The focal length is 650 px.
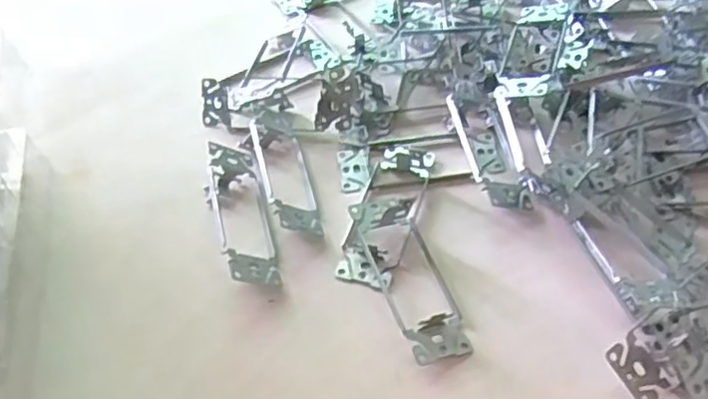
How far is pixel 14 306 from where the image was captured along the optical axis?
365 mm

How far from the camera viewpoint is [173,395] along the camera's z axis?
1.094 feet

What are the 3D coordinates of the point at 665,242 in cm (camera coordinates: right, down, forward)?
(18.1, 2.5, 37.8)

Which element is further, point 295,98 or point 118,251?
point 295,98

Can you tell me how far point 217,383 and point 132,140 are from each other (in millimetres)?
196

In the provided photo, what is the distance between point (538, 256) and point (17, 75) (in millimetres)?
403

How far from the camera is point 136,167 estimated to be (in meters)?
0.44

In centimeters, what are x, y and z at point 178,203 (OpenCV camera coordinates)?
(-11.2, 0.3, 41.7)

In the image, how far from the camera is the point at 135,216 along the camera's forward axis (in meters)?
0.41

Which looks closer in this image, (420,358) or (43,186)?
(420,358)

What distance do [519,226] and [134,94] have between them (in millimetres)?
291

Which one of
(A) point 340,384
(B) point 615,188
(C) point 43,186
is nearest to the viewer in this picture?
(A) point 340,384

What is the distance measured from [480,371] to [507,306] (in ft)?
0.14

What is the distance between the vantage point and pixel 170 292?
0.38 m

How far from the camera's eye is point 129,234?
1.326 ft

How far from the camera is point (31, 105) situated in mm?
470

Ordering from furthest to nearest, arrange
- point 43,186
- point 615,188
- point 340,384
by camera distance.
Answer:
point 43,186 > point 615,188 > point 340,384

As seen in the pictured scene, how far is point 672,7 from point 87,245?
43.5cm

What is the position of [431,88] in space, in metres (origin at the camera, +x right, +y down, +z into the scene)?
(0.056, -0.081, 0.472)

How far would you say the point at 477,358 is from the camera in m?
0.34

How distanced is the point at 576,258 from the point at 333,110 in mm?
184

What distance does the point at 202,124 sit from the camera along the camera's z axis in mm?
456
